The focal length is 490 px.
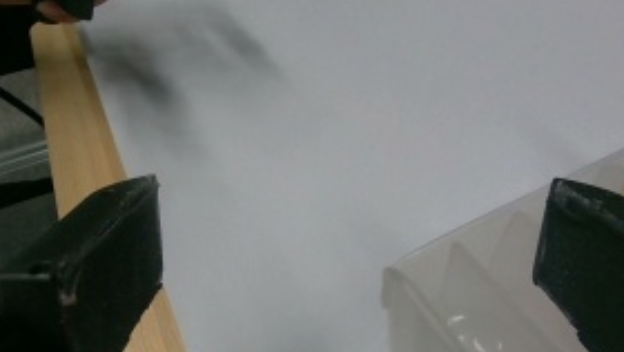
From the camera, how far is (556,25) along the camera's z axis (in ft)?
1.321

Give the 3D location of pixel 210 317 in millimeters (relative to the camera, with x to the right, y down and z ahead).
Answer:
(-49, 68, 230)

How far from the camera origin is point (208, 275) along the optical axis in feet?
0.814

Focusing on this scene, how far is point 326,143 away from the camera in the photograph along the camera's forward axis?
1.037 feet

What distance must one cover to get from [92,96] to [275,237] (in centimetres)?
24.2

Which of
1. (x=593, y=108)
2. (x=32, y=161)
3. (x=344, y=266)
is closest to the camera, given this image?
(x=344, y=266)

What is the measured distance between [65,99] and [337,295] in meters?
0.308

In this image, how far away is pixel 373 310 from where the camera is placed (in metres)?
0.228

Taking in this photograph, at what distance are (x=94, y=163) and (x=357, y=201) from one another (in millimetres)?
195

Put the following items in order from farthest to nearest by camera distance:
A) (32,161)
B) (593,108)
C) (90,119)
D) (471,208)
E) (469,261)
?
(32,161)
(90,119)
(593,108)
(471,208)
(469,261)

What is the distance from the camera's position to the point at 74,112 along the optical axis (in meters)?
0.392

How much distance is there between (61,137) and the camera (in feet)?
1.213

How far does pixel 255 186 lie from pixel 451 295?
0.453 ft

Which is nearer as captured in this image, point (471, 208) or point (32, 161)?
point (471, 208)

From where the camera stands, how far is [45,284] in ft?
0.194

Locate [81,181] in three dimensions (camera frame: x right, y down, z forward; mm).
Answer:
(-161, 4, 332)

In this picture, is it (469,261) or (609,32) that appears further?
(609,32)

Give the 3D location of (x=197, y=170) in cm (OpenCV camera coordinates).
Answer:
(-7.3, -0.3, 30.5)

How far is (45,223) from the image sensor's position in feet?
1.167

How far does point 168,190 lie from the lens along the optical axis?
295mm

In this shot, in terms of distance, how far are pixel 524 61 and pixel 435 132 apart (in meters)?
0.112

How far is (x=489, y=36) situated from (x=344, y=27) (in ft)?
0.392

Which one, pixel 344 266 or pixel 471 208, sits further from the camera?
pixel 471 208
